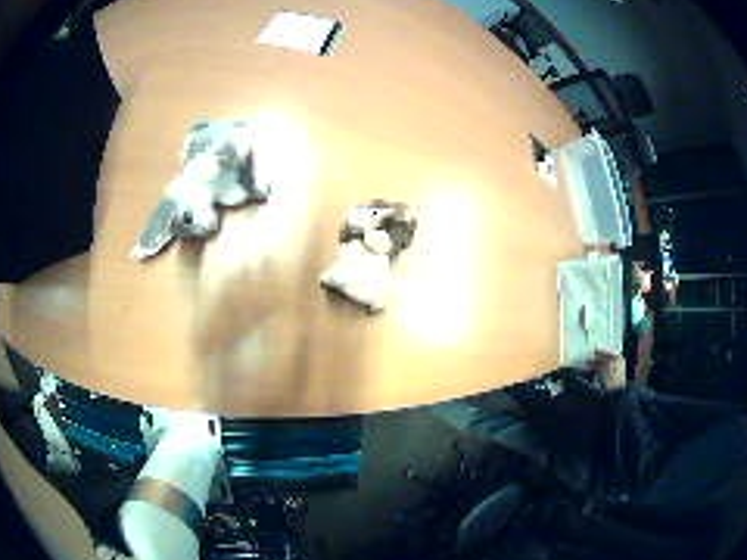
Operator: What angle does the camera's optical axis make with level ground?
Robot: 67°
